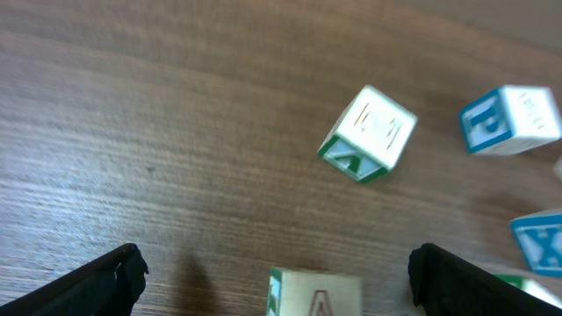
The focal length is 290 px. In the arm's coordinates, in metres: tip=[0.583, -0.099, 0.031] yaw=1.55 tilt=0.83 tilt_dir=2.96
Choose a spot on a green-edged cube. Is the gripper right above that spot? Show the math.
Green-edged cube: at (363, 144)
Spot straight below the gripper: (262, 261)
Error right in the picture: about 0.040 m
Error up in the picture: about 0.050 m
Picture right, in the arm's axes = (cos(yaw), sin(yaw)) = (cos(1.55), sin(1.55)) = (0.021, 1.000)
Picture up, in the arm's axes = (-sin(yaw), cos(yaw)) = (-1.000, 0.021)
Move = error right * picture right + error up * picture up = 0.040 * (0.021, 1.000) + 0.050 * (-1.000, 0.021) = (-0.049, 0.041) m
Target = tip + move = (0.583, -0.099) + (-0.049, 0.041) = (0.534, -0.058) m
Length of the move = sqrt((-0.049)^2 + 0.041^2) = 0.064 m
Lined up (within 0.02 m)? 0.064 >= 0.02, so no
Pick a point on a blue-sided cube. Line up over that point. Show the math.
Blue-sided cube: at (537, 227)
Spot straight below the gripper: (262, 261)
Error right in the picture: about 0.141 m
Error up in the picture: about 0.018 m
Picture right, in the arm's axes = (cos(yaw), sin(yaw)) = (cos(1.55), sin(1.55)) = (0.021, 1.000)
Picture up, in the arm's axes = (-sin(yaw), cos(yaw)) = (-1.000, 0.021)
Move = error right * picture right + error up * picture up = 0.141 * (0.021, 1.000) + 0.018 * (-1.000, 0.021) = (-0.015, 0.141) m
Target = tip + move = (0.583, -0.099) + (-0.015, 0.141) = (0.568, 0.042) m
Length of the move = sqrt((-0.015)^2 + 0.141^2) = 0.142 m
Lined up to begin with (within 0.02 m)? 0.142 >= 0.02, so no
